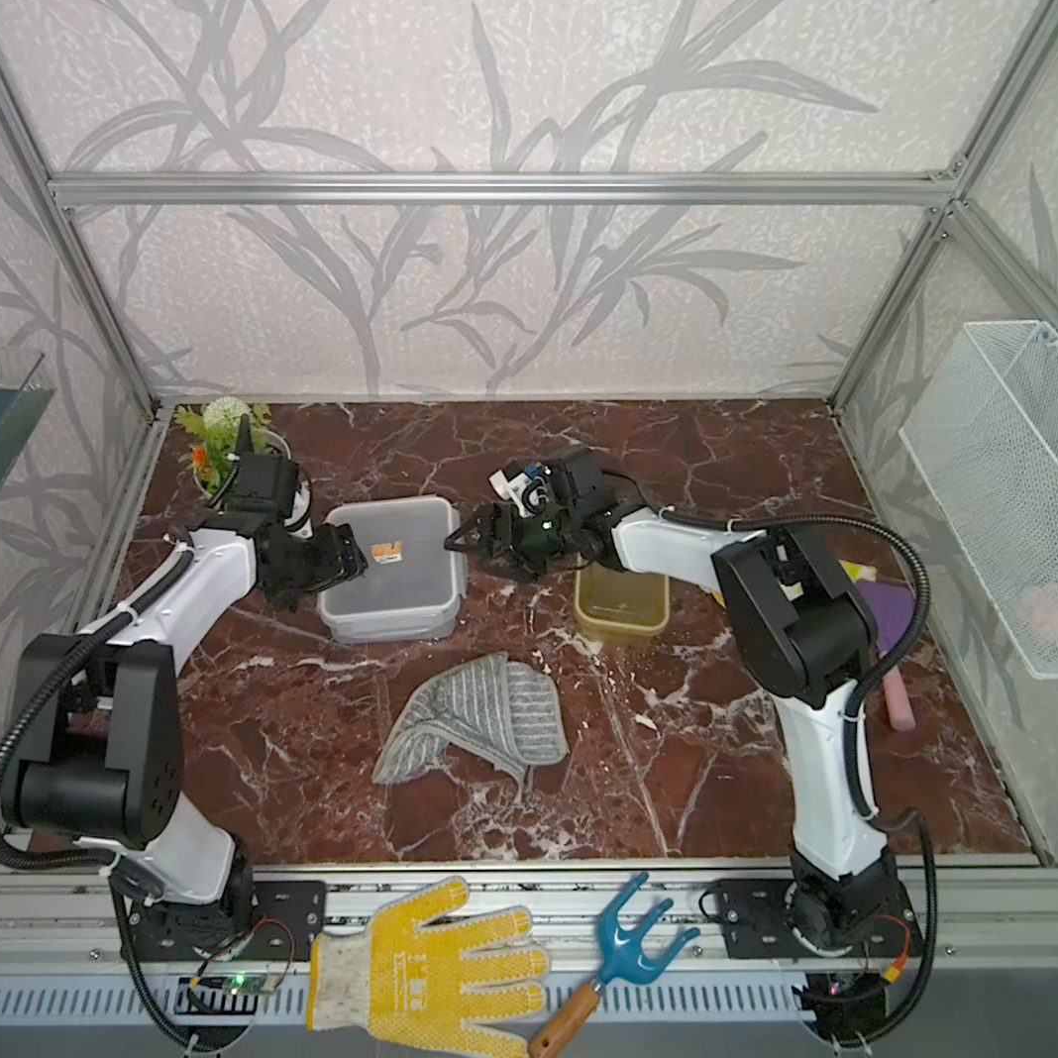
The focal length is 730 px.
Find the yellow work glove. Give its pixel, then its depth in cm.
(413, 982), 71.1 cm
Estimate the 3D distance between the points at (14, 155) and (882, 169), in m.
1.110
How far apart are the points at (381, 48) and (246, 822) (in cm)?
90.2
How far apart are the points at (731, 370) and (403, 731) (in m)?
0.807
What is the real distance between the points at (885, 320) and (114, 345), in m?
1.190
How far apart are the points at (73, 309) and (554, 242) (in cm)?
70.5
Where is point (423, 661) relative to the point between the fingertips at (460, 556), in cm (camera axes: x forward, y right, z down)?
-2.4, -4.7, 13.3
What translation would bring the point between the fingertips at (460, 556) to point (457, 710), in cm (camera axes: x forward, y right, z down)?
-12.4, -0.3, 16.3
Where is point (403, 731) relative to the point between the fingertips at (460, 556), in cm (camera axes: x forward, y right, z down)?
-10.0, -6.7, 19.6
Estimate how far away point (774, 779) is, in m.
0.848
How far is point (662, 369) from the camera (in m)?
1.236
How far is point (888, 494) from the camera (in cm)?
116.1
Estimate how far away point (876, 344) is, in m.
1.148
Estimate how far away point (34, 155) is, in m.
0.907
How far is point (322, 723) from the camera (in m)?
0.887
